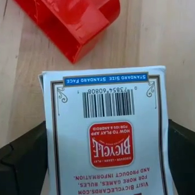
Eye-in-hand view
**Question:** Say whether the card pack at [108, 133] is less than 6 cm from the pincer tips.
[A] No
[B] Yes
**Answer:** B

